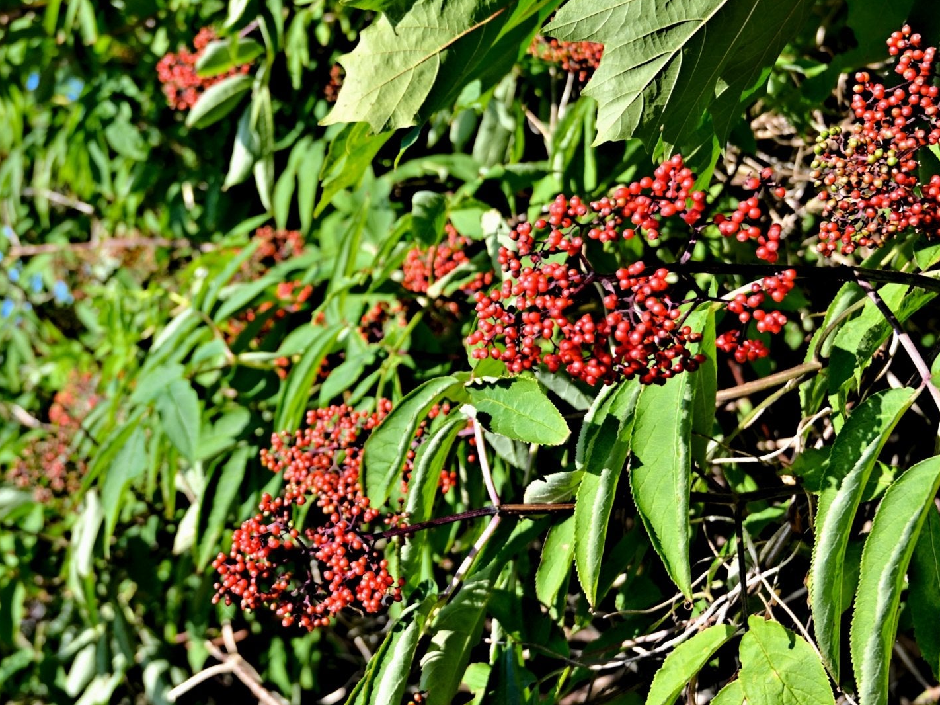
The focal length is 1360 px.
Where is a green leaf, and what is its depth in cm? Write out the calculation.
Pixel: (844, 507)
Opposite edges: (833, 678), (876, 393)
Apparent size = √((876 - 833)² + (678 - 393)²) = 288 px
Real size ≈ 9.5 cm
Depth = focal length × real size / apparent size = 1360 × 9.5 / 288 = 44.9 cm
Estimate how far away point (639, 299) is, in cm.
45.6
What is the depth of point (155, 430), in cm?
76.1
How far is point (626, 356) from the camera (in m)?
0.455
